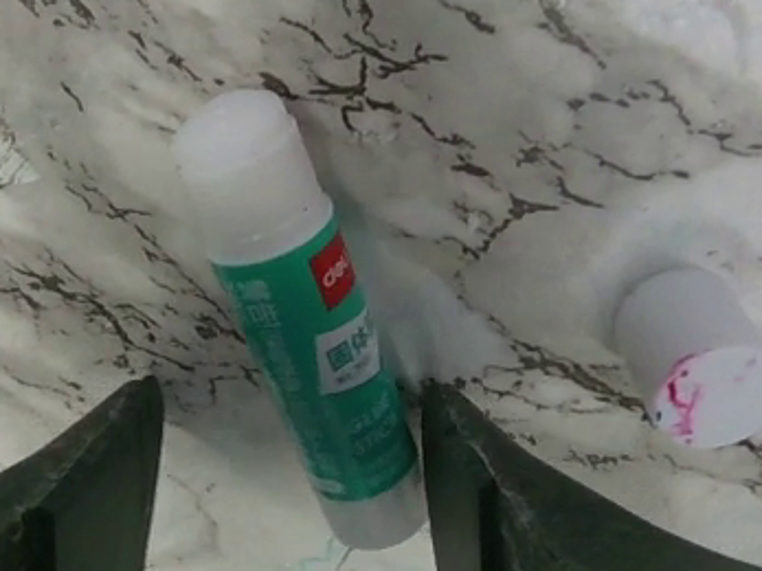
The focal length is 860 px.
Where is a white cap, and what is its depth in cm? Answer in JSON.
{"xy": [708, 378], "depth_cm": 12.4}
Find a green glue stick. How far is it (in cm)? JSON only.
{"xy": [264, 214], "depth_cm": 11.6}
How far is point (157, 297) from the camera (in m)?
0.143
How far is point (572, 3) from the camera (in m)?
0.116
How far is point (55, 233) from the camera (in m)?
0.137
